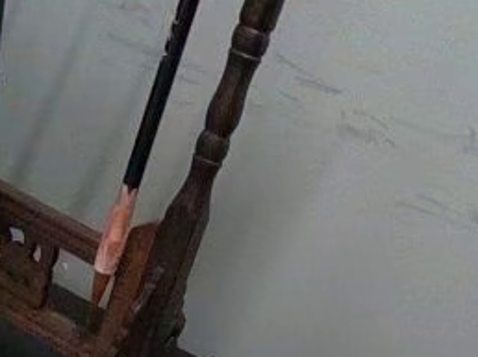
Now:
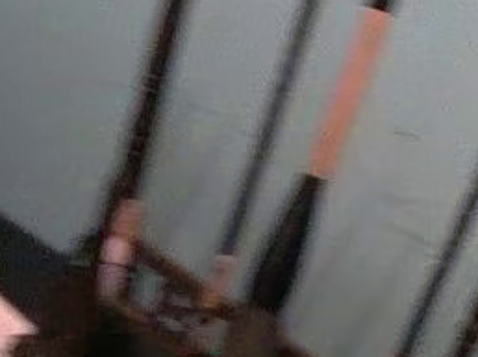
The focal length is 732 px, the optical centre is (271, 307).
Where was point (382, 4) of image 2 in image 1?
out of view
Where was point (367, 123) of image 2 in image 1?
out of view
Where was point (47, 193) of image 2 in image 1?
out of view
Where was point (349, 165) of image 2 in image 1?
out of view
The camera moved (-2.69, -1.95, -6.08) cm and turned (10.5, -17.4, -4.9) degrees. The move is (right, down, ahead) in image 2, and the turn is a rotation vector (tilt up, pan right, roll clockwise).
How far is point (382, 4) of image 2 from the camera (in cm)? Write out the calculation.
Match in image 1: out of view, so can't triangulate
Estimated depth: about 32.8 cm
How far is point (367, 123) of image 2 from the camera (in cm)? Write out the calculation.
Match in image 1: out of view, so can't triangulate
Estimated depth: about 49.3 cm
